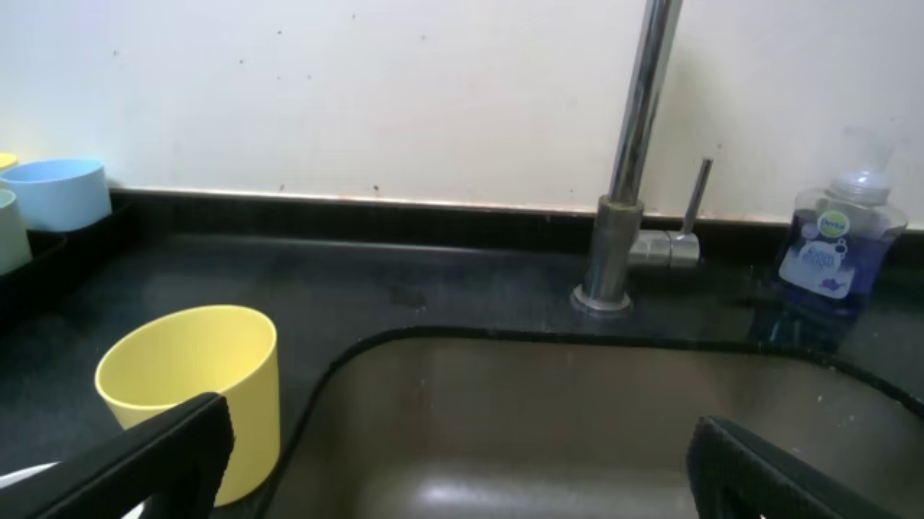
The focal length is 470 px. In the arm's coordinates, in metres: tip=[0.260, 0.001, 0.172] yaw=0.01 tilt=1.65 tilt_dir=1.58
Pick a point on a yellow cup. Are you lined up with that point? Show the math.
Yellow cup: at (204, 366)
Going straight down, the gripper lands: below the picture
Offset right in the picture ~ -0.148 m
Offset up in the picture ~ 0.113 m
Picture right, in the arm's axes = (cos(yaw), sin(yaw)) = (cos(0.01), sin(0.01)) = (1.000, 0.010)
Picture up, in the arm's axes = (-sin(yaw), cos(yaw)) = (-0.010, 1.000)
Move = offset right * picture right + offset up * picture up = -0.148 * (1.000, 0.010) + 0.113 * (-0.010, 1.000) = (-0.149, 0.112) m
Goal = tip + move = (0.260, 0.001) + (-0.149, 0.112) = (0.111, 0.113) m
Distance to move = sqrt((-0.149)**2 + 0.112**2) = 0.186 m
Lined up (within 0.02 m)? 0.186 >= 0.02, so no
